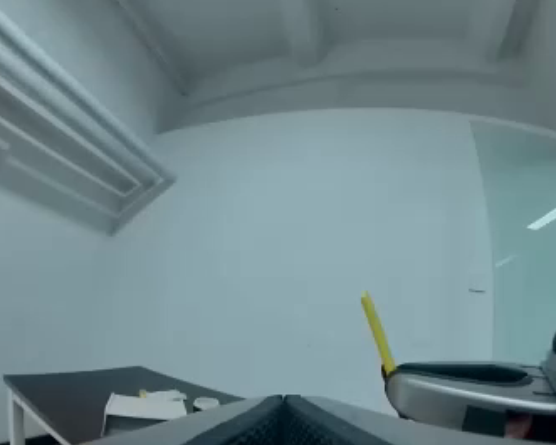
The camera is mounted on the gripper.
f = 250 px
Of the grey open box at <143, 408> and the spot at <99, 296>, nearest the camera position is the grey open box at <143, 408>.
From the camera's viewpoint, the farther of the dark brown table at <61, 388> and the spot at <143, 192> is the spot at <143, 192>.
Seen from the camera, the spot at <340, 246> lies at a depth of 1.37 m.
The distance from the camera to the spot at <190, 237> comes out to 1.67 m.
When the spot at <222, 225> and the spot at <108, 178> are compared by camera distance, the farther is the spot at <108, 178>.
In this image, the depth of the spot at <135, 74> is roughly 1.99 m.
